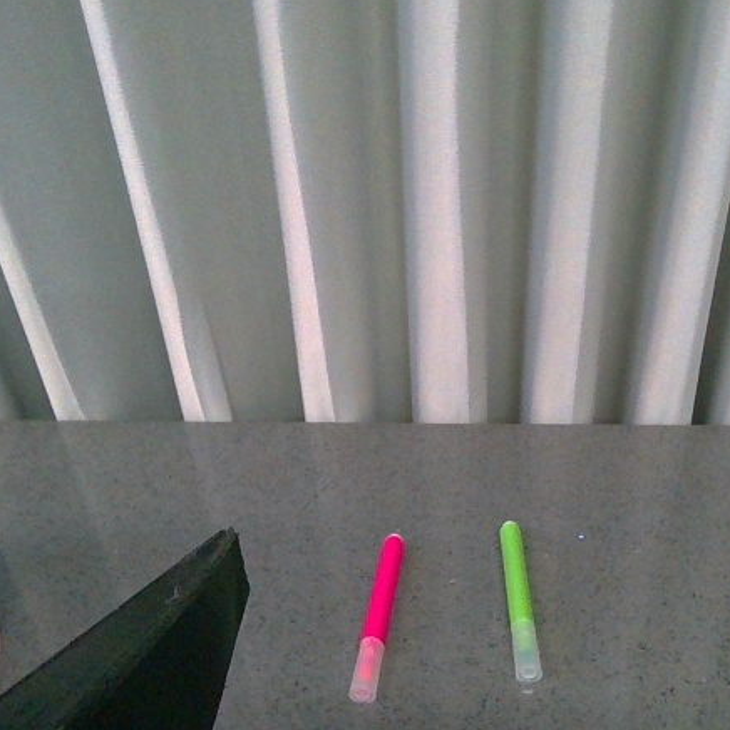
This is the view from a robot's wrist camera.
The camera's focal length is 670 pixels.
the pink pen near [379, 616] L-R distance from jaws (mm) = 57 to the left
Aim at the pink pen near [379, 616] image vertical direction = down
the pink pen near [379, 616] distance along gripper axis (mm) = 228
